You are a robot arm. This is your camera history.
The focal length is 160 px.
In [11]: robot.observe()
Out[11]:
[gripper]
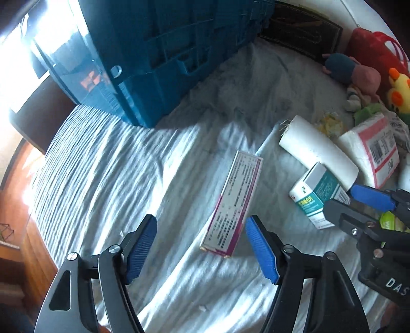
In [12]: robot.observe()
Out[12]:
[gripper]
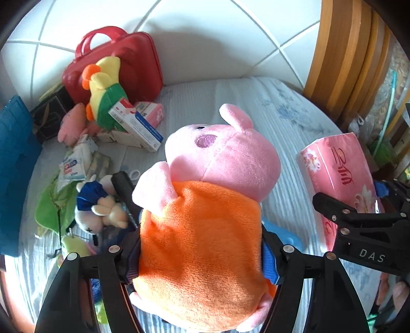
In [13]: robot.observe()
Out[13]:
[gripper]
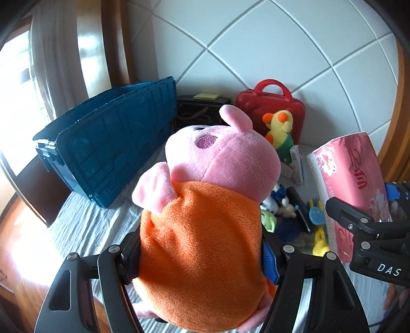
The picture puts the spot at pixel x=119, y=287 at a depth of 48mm.
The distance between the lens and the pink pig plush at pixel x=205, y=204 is 93mm.
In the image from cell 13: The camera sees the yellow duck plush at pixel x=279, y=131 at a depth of 467mm.
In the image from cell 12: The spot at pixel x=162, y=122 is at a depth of 378mm.
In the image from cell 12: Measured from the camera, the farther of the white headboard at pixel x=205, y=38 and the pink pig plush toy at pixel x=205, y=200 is the white headboard.
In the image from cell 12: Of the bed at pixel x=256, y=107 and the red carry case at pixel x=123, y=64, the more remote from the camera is the bed.
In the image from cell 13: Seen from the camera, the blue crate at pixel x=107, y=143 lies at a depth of 357mm.
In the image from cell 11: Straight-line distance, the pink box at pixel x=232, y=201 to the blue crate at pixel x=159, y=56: 128mm.
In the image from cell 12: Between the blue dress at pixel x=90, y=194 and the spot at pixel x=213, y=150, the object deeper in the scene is the blue dress at pixel x=90, y=194.
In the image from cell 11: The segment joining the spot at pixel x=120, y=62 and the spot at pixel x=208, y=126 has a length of 130mm.
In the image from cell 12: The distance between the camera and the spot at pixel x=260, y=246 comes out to 86mm.
